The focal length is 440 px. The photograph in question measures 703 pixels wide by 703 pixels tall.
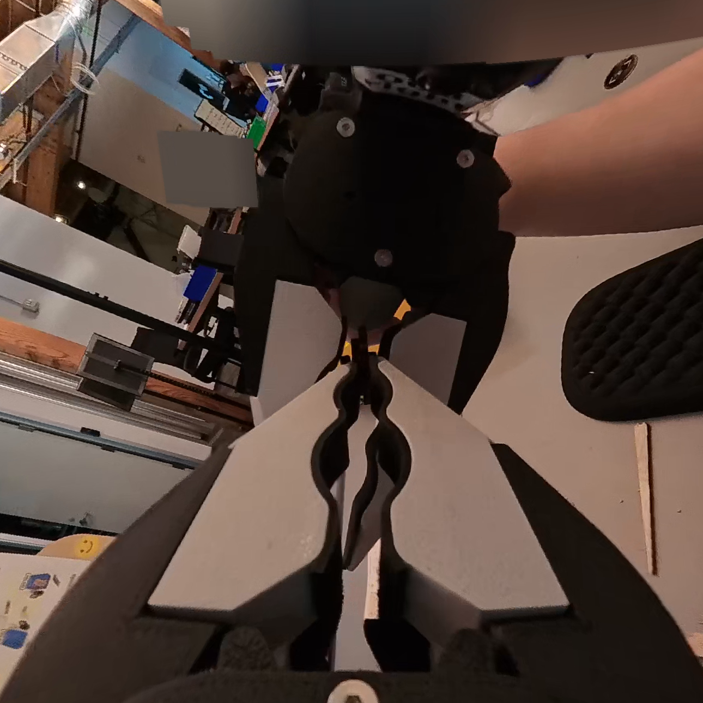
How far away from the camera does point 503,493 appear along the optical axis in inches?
3.14

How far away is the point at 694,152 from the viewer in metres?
0.232

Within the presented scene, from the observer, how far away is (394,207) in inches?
5.92

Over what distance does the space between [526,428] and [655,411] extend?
0.116 metres

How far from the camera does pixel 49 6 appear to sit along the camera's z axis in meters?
5.204

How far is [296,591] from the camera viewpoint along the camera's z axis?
0.065m

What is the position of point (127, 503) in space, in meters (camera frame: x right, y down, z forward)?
(-2.155, 1.483, 4.169)

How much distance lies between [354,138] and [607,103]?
17.9 cm

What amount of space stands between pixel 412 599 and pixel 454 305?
0.109 m

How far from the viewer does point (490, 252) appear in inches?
6.01

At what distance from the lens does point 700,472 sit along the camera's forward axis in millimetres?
267

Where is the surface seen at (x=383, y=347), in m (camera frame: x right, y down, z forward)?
(0.012, 0.000, 0.156)

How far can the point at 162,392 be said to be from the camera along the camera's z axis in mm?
2644

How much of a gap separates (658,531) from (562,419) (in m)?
0.116

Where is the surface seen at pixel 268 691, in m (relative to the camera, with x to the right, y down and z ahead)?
(-0.010, 0.040, 0.048)

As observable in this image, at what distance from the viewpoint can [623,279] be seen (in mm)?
358
